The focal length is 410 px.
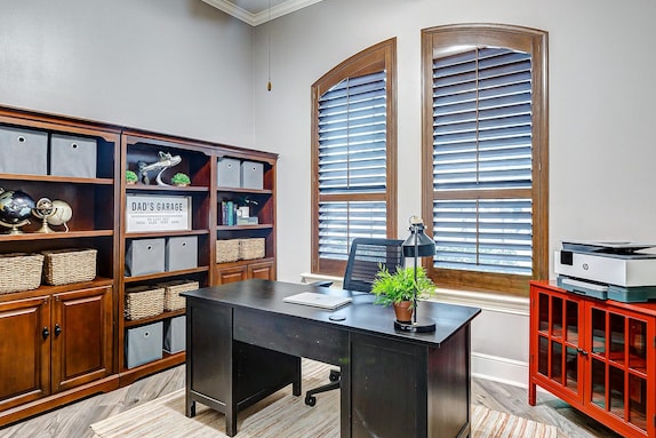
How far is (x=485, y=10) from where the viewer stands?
300 centimetres

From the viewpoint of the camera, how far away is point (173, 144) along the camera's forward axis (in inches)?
126

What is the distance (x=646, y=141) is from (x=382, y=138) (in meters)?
1.83

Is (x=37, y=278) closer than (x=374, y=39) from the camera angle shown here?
Yes

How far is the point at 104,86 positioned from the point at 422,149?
2573 mm

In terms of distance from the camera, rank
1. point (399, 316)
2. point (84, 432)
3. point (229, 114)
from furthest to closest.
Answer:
point (229, 114)
point (84, 432)
point (399, 316)

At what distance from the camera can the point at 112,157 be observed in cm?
286

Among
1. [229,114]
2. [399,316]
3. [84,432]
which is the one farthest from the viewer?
[229,114]

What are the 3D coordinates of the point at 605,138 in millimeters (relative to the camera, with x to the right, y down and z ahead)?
(1768, -511, 2573)

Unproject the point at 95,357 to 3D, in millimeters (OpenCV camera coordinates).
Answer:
(-1572, 934, 2754)

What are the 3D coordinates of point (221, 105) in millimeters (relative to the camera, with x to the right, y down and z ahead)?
(-1089, -1155, 4119)

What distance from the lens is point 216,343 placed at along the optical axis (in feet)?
7.61

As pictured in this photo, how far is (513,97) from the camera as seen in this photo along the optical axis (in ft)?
9.55

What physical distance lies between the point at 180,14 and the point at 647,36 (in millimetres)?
3622

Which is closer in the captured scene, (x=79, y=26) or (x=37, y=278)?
(x=37, y=278)

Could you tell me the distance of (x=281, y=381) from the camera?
8.78ft

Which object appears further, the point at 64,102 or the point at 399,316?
the point at 64,102

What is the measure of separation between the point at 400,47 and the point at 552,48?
1.16 meters

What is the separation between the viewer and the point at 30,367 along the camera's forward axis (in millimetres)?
2437

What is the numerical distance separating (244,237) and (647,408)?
3.39 metres

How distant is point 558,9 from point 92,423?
13.0 ft

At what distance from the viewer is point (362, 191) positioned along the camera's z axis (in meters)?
3.66

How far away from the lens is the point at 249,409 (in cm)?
255
